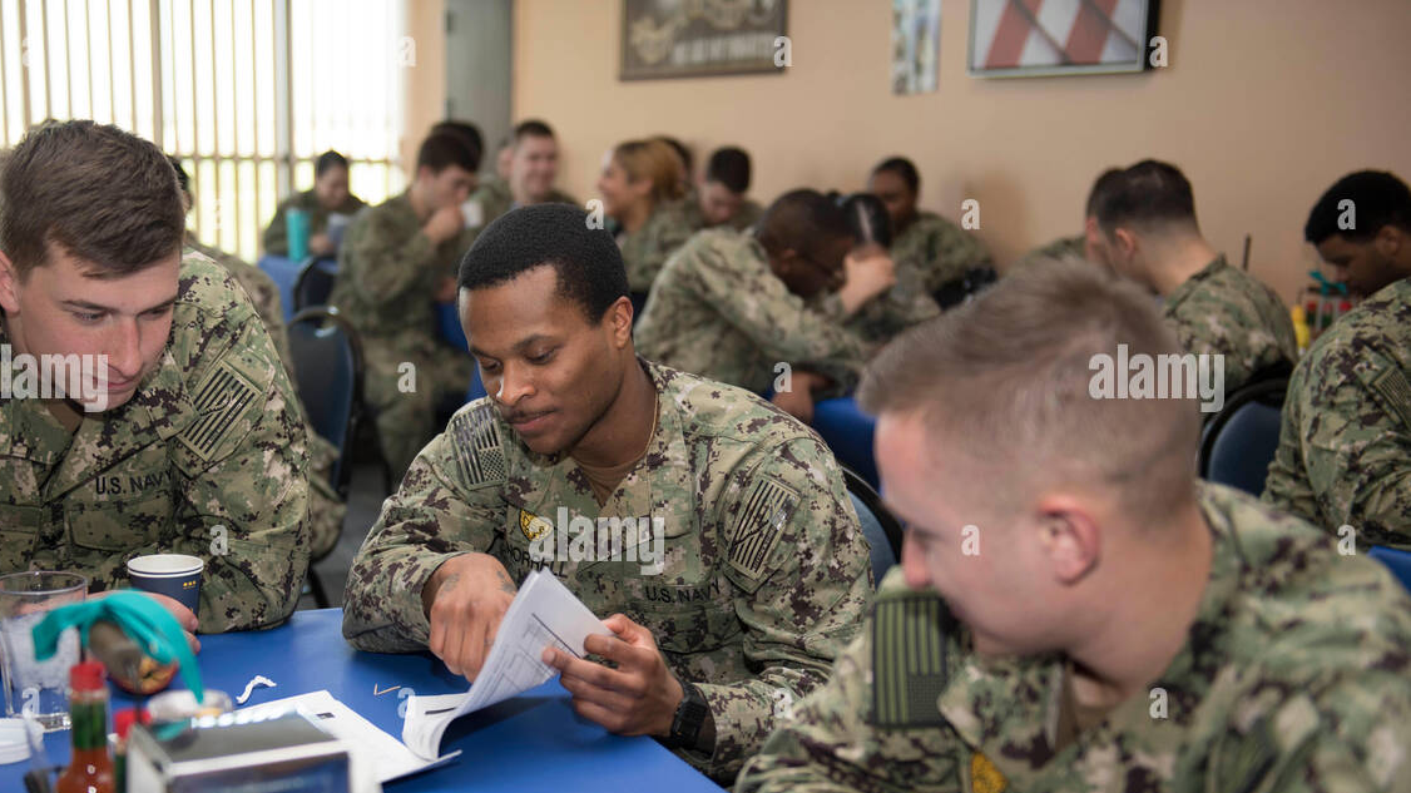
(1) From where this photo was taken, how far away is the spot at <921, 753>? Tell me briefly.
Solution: Roughly 1.39 m from the viewpoint.
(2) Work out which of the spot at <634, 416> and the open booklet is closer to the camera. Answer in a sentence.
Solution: The open booklet is nearer the lens.
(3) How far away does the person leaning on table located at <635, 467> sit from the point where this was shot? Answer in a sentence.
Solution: The camera is 1.91 m from the person leaning on table located at <635, 467>.
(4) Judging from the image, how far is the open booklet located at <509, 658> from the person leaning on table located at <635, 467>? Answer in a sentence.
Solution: That's roughly 0.39 m.
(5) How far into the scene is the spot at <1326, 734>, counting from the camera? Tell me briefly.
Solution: 1.14 m from the camera.
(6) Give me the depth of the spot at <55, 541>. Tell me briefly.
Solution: Maybe 2.06 m.
